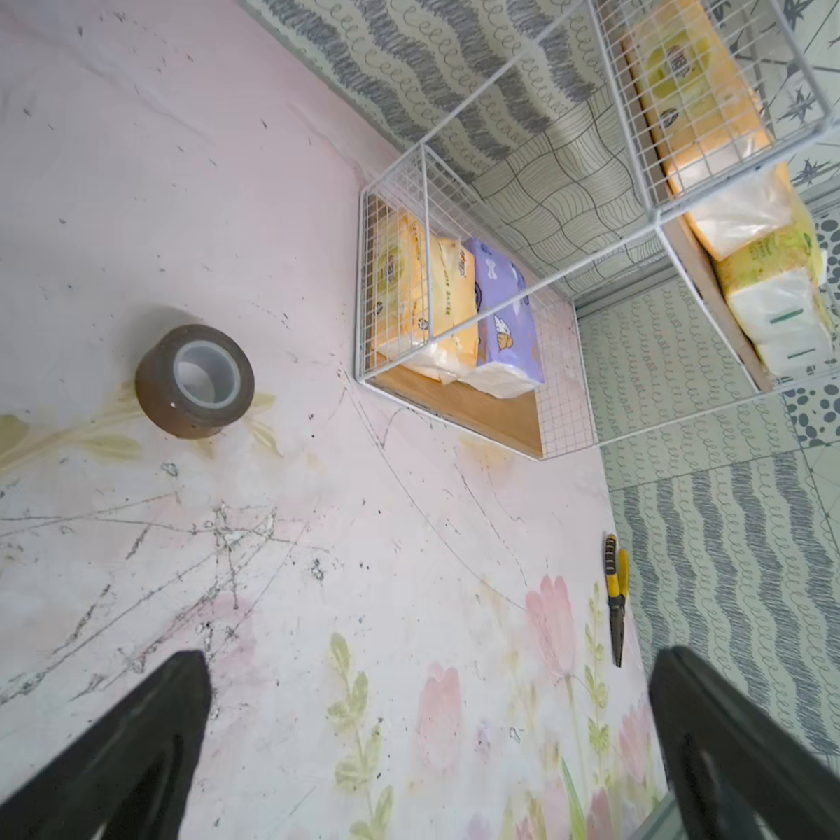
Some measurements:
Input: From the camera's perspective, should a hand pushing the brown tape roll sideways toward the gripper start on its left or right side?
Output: left
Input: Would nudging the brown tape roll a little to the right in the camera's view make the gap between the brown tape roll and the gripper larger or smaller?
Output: smaller
